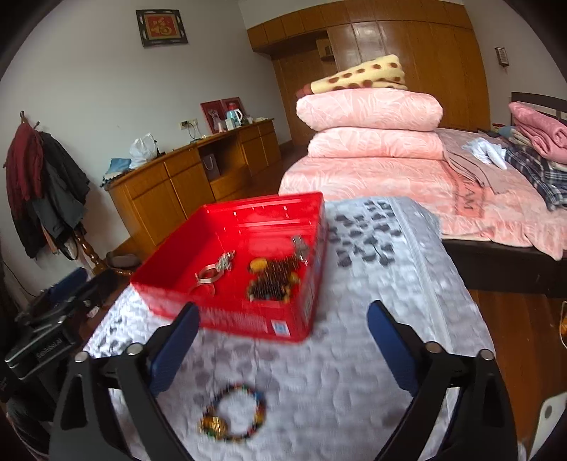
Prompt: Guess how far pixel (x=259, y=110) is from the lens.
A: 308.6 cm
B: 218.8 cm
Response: A

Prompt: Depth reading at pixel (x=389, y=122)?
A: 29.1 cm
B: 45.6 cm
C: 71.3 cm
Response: C

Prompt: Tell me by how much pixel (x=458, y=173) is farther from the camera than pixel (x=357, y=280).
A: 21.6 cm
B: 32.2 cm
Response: B

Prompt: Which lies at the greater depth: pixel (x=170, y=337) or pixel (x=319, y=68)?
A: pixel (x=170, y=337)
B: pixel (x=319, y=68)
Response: B

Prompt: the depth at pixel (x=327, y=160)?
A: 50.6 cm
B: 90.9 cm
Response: B

